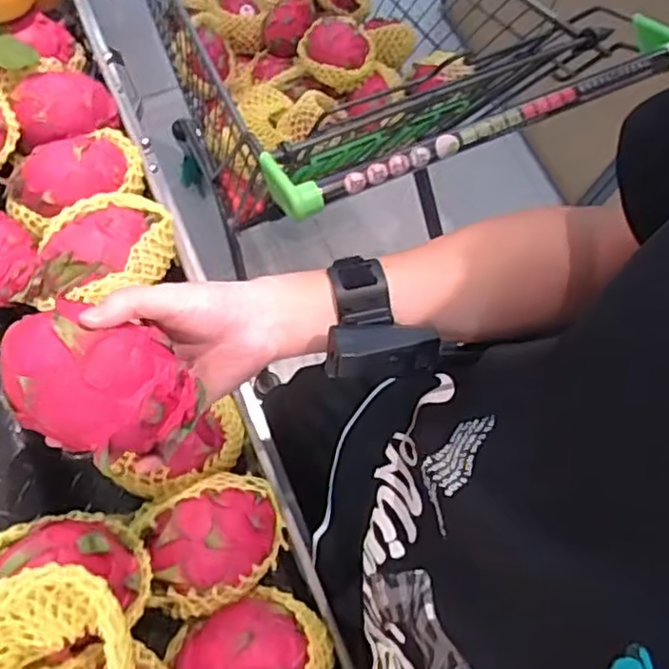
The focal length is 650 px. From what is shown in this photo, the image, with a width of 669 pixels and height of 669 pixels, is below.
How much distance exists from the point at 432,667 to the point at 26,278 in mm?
402

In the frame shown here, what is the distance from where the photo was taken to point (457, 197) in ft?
5.551

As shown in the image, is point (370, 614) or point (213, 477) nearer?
point (370, 614)

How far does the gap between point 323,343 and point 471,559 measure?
0.556 feet

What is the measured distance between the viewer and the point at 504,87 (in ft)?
3.283

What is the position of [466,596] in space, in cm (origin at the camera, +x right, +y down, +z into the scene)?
(6.2, 12.7, 32.6)

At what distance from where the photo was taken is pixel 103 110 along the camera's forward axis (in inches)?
24.99

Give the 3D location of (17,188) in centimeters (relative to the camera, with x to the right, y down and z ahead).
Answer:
(-30.1, -13.7, 58.8)

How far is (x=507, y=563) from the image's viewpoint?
299mm

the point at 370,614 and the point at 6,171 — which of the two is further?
the point at 6,171

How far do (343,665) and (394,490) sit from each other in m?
0.163

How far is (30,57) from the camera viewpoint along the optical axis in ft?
2.049

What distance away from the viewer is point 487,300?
43.9 cm

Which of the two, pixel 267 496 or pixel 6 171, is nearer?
pixel 267 496

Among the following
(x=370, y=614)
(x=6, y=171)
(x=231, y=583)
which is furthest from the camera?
(x=6, y=171)

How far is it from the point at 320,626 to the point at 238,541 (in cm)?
8.9

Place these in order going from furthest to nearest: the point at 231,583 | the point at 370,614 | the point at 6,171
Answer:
1. the point at 6,171
2. the point at 231,583
3. the point at 370,614

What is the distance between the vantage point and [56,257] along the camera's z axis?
0.551m

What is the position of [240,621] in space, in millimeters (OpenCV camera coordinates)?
(-71, 209, 474)

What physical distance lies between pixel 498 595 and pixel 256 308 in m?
0.219

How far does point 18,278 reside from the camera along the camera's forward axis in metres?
0.500

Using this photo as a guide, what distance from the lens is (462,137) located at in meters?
0.715

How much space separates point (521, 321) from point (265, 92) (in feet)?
2.609
